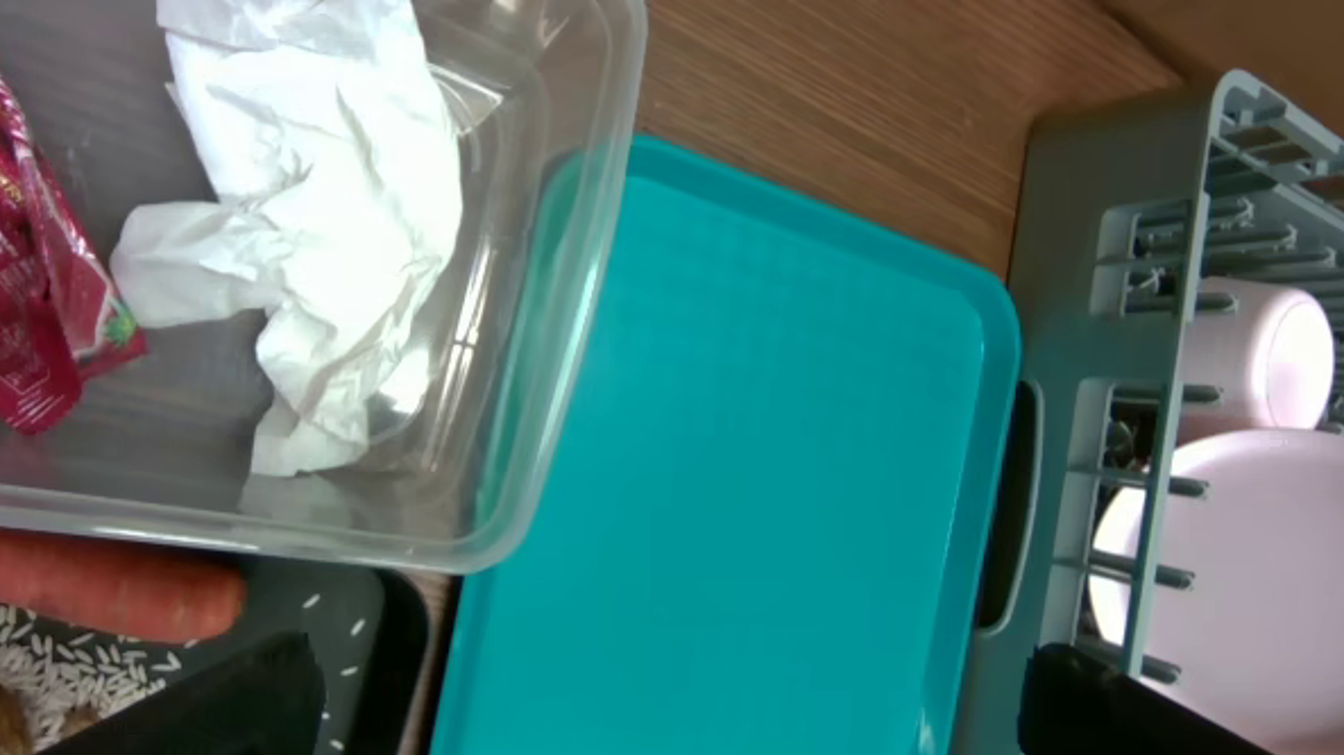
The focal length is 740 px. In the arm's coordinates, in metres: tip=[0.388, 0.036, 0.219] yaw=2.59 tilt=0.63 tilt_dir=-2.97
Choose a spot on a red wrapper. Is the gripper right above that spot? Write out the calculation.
Red wrapper: pixel (39, 318)
Going straight down, the gripper lands at: (402, 466)
Gap right in the image ~ -0.105 m
Gap up in the image ~ 0.053 m
Image right, in the arm's axes = (cos(yaw), sin(yaw)) = (cos(2.59), sin(2.59)) = (-0.852, 0.524)
Image up, in the arm's axes = (-sin(yaw), cos(yaw)) = (-0.524, -0.852)
Move = gap right * image right + gap up * image up = -0.105 * (-0.852, 0.524) + 0.053 * (-0.524, -0.852) = (0.062, -0.100) m
New position = tip + move = (0.388, 0.036) + (0.062, -0.100) = (0.450, -0.064) m
Distance to move = sqrt(0.062**2 + (-0.100)**2) = 0.118 m
Lined up (within 0.02 m)? 0.118 >= 0.02, so no
